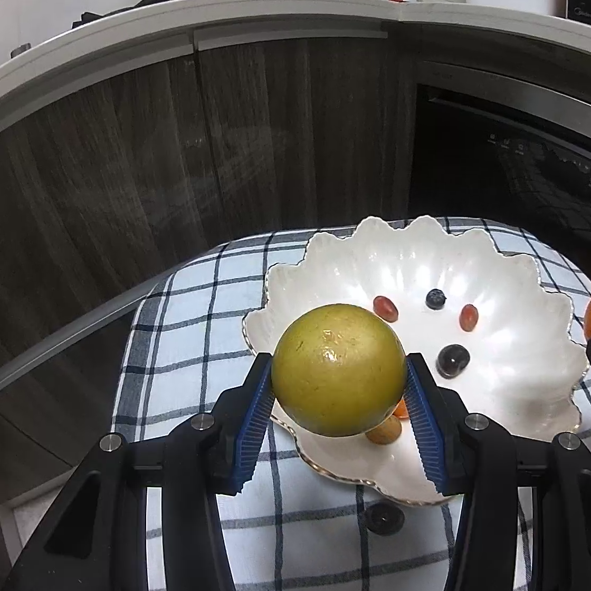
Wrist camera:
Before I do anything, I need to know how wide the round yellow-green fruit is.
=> around 43 millimeters
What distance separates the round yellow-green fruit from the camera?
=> around 91 millimeters
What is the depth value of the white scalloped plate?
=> around 257 millimeters
